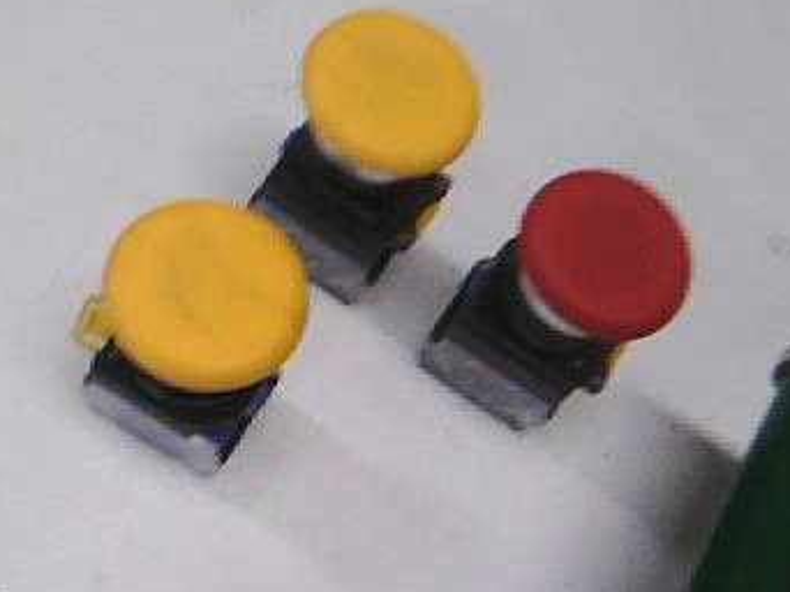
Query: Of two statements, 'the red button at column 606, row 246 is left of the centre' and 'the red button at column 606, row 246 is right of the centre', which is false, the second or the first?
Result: the first
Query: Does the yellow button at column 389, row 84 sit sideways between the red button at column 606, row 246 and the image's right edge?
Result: no
